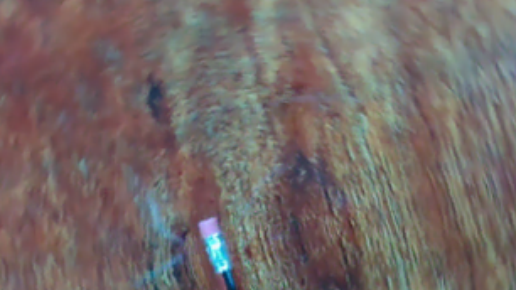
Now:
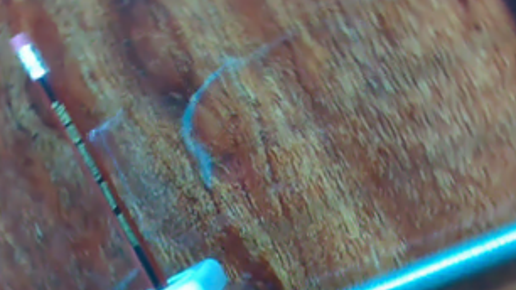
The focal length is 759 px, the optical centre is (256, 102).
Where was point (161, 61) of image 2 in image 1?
[327, 250]
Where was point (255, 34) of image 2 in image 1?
[435, 241]
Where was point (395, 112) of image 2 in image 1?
out of view
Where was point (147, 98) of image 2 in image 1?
[303, 287]
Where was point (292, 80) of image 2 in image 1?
out of view
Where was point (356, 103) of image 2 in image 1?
out of view
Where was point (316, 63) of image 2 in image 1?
[498, 286]
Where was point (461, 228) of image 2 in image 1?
out of view
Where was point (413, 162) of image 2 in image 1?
out of view
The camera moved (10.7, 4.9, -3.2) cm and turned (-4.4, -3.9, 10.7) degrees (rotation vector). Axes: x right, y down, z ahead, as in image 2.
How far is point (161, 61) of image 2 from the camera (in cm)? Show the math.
Match in image 1: (327, 250)
Lens distortion: small
Corrected for the turn = (327, 250) rotated by (4.4, 3.9, -10.7) degrees = (399, 171)
Shift in x = 399 - 161 = 238 px
Pixels from centre = 399 - 256 = 143 px
Depth = (focal length · move right - pixels from centre · move ahead) / shift = (759 · 10.7 - 143 · (-3.2)) / 238 = (8121.3 - (-457.6)) / 238 = 8578.9 / 238 = 36.0 cm
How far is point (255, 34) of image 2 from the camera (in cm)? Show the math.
Match in image 1: (435, 241)
Lens distortion: small
Corrected for the turn = (435, 241) rotated by (4.4, 3.9, -10.7) degrees = (506, 143)
Shift in x = 506 - 255 = 251 px
Pixels from centre = 506 - 256 = 250 px
Depth = (focal length · move right - pixels from centre · move ahead) / shift = (759 · 10.7 - 250 · (-3.2)) / 251 = (8121.3 - (-800)) / 251 = 8921.3 / 251 = 35.5 cm
